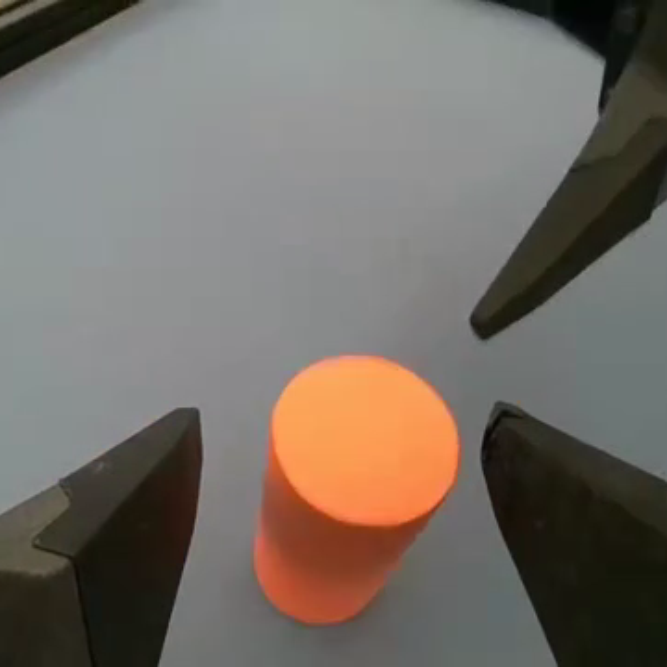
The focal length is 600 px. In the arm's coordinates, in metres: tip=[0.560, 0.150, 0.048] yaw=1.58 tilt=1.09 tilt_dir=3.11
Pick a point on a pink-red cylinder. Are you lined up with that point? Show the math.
Pink-red cylinder: at (358, 471)
Where the gripper would land if lowered straight down: (340, 444)
Error right in the picture: about 0.000 m
Error up in the picture: about -0.012 m
Picture right, in the arm's axes = (cos(yaw), sin(yaw)) = (cos(1.58), sin(1.58)) = (-0.009, 1.000)
Picture up, in the arm's axes = (-sin(yaw), cos(yaw)) = (-1.000, -0.009)
Move = error right * picture right + error up * picture up = 0.000 * (-0.009, 1.000) + (-0.012) * (-1.000, -0.009) = (0.012, 0.000) m
Goal = tip + move = (0.560, 0.150) + (0.012, 0.000) = (0.572, 0.150) m
Distance to move = sqrt(0.012^2 + 0.000^2) = 0.012 m
Lined up (within 0.02 m)? 0.012 < 0.02, so yes
